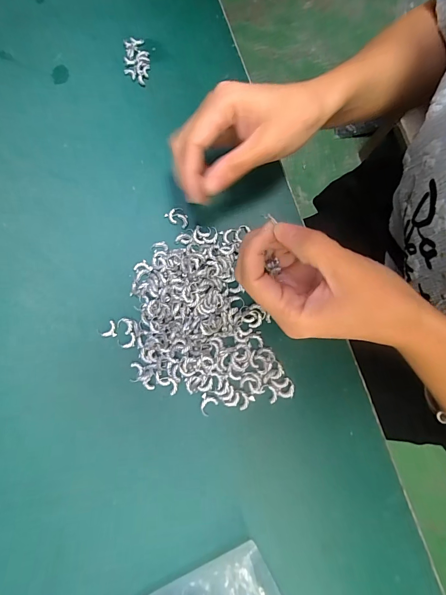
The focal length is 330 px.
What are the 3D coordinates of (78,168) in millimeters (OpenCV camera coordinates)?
(-135, -121, 288)

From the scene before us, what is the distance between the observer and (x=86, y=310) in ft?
0.90

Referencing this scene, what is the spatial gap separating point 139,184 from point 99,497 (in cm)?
25.5

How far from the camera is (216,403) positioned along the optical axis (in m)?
0.27

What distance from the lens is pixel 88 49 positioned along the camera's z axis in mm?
308

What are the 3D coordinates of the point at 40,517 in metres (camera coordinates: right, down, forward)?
(-0.135, 0.159, 0.255)

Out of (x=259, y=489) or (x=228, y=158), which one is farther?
(x=259, y=489)

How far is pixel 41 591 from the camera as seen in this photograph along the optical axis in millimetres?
248

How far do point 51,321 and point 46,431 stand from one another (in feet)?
0.28

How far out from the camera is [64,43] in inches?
12.03

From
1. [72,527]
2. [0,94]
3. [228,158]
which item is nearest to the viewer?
[228,158]

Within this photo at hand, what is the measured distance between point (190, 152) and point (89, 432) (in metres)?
0.22

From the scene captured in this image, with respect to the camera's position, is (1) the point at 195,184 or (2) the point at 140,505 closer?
(1) the point at 195,184

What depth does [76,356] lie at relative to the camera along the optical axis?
10.59 inches

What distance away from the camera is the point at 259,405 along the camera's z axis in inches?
10.64

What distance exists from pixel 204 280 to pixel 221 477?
0.490 ft

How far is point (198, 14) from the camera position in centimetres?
31.7

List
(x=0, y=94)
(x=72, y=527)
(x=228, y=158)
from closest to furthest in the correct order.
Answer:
(x=228, y=158) → (x=72, y=527) → (x=0, y=94)

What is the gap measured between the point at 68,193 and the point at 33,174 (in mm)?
40

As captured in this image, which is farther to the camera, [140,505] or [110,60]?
[110,60]

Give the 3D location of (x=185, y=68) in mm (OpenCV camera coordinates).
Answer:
(-38, -231, 306)

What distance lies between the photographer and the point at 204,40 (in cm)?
31.3

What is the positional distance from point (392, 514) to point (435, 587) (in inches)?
2.00
